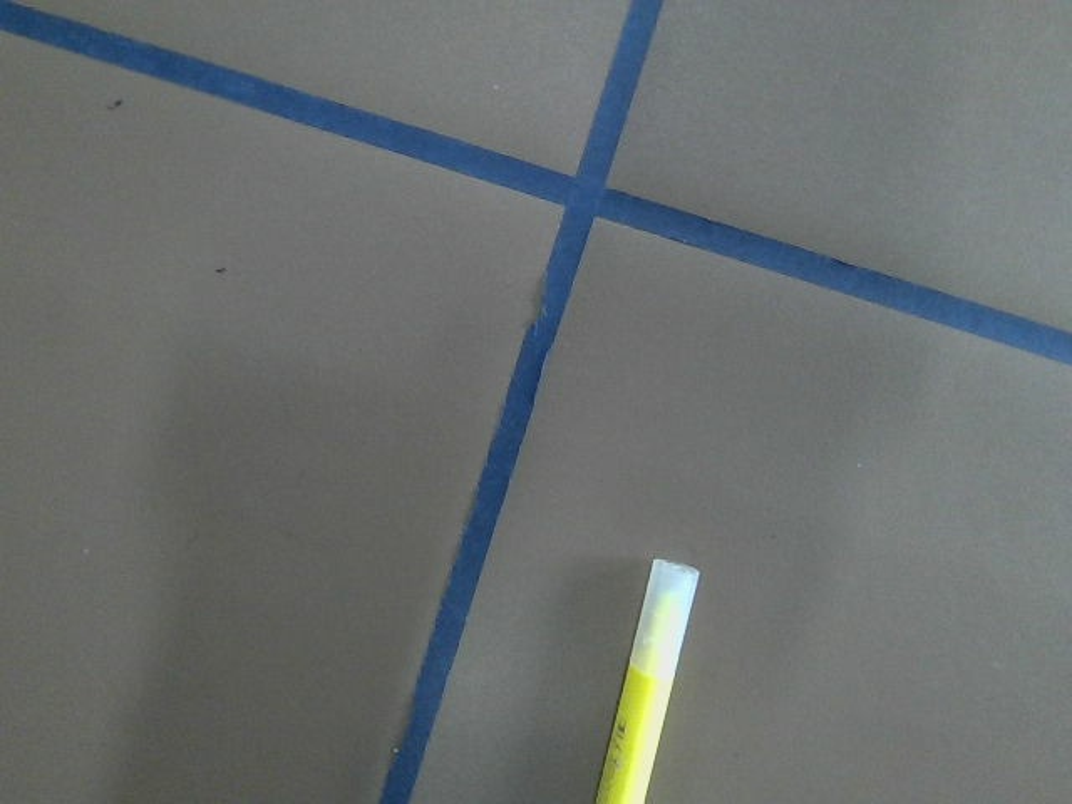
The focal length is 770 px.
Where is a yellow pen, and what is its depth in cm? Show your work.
Pixel: (672, 582)
Endpoints: (625, 680), (669, 691)
Apparent size = √((669 - 625)² + (691 - 680)²) = 45 px
Actual size ≈ 1.5 cm
Depth = focal length · actual size / apparent size = 770 · 1.5 / 45 = 25.7 cm
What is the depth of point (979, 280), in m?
0.259
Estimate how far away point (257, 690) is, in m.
0.267
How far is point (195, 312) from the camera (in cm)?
26.2
